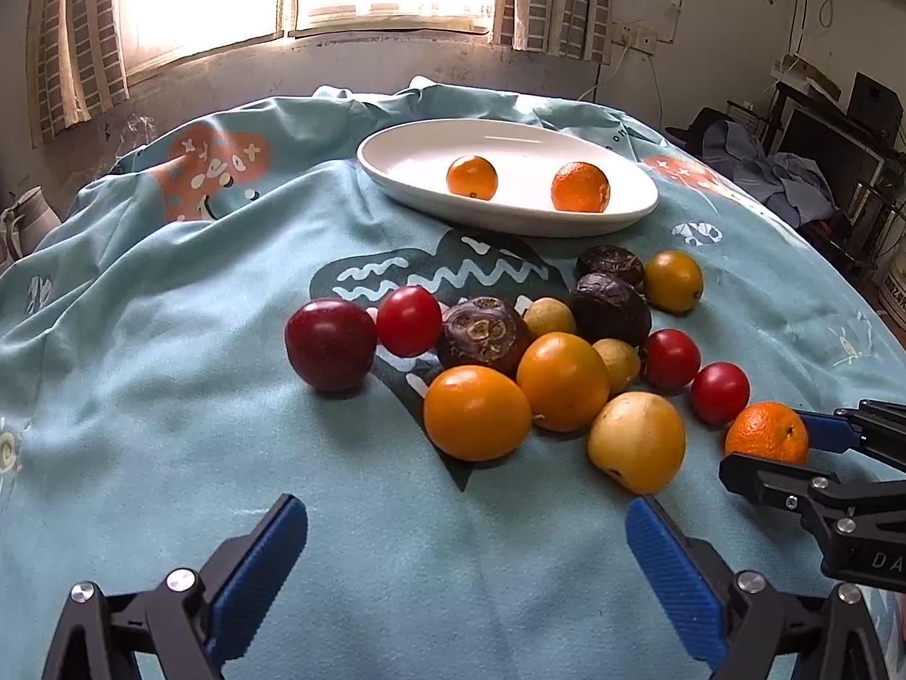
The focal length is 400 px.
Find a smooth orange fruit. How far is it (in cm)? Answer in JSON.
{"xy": [477, 414], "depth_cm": 13.6}
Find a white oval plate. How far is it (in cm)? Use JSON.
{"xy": [408, 160], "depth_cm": 32.7}
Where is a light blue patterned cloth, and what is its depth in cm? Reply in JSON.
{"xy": [466, 645], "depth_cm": 10.7}
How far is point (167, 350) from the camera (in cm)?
16.7
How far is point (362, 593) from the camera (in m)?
0.115
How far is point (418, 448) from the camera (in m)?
0.154
